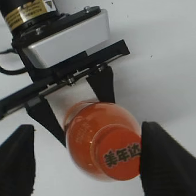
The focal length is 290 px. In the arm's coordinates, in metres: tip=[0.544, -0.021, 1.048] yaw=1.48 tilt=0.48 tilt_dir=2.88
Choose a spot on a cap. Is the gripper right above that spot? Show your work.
Cap: pixel (118, 153)
Going straight down, the gripper lands at: (77, 126)
Error right in the picture ~ 0.020 m
Error up in the picture ~ -0.010 m
Picture right, in the arm's axes = (cos(yaw), sin(yaw)) = (cos(1.48), sin(1.48)) = (0.091, 0.996)
Picture up, in the arm's axes = (-sin(yaw), cos(yaw)) = (-0.996, 0.091)
Move = error right * picture right + error up * picture up = 0.020 * (0.091, 0.996) + (-0.010) * (-0.996, 0.091) = (0.012, 0.019) m
Target = tip + move = (0.544, -0.021) + (0.012, 0.019) = (0.556, -0.002) m
Length of the move = sqrt(0.012**2 + 0.019**2) = 0.022 m
Lined up (within 0.02 m)? 0.022 >= 0.02, so no
